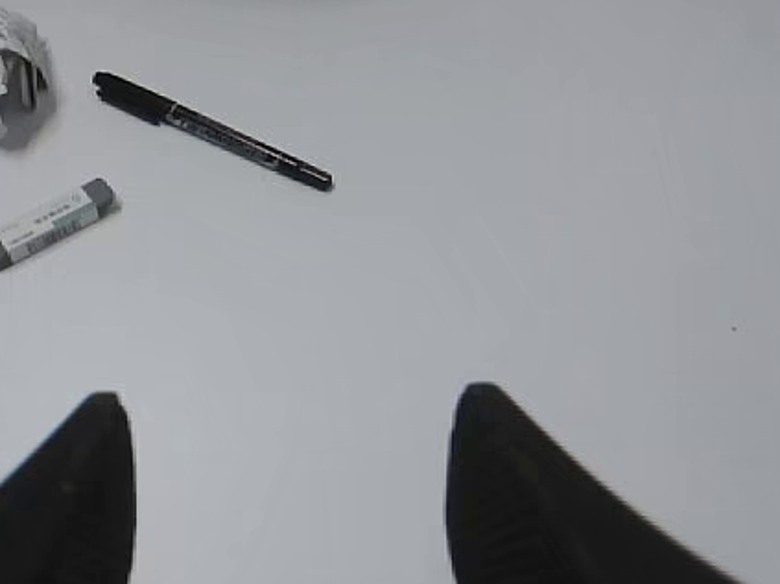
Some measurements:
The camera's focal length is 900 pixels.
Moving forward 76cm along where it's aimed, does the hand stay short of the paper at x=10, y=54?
no
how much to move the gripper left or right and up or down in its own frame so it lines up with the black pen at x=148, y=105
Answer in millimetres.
68mm to the left, then 40mm down
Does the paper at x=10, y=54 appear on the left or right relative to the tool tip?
left
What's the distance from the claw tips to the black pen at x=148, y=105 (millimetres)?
roughly 359mm
